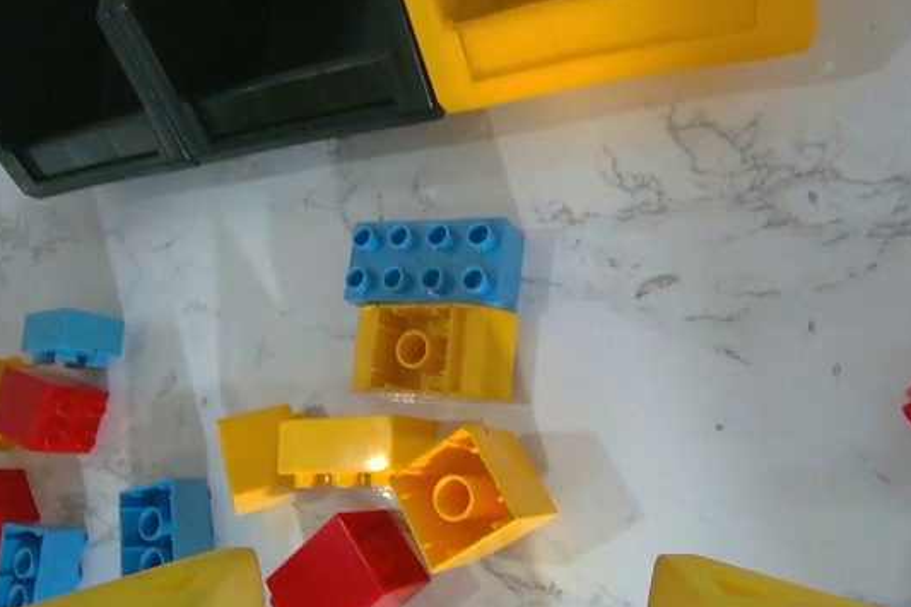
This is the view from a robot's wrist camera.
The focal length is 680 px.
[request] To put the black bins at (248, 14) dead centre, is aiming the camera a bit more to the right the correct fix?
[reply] no
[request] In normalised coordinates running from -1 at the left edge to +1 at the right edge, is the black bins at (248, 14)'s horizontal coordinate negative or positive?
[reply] negative
